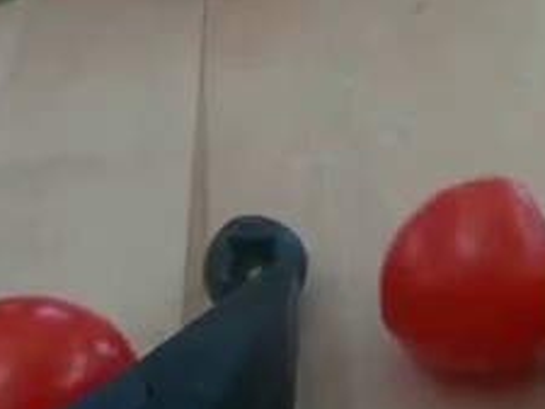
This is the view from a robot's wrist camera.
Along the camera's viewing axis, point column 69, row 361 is 10 centimetres out.
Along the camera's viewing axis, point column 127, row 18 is 19 centimetres out.
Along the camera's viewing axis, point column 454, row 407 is 10 centimetres out.
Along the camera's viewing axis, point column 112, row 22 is 19 centimetres out.
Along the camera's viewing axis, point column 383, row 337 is 11 centimetres out.
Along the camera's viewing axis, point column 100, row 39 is 18 centimetres out.
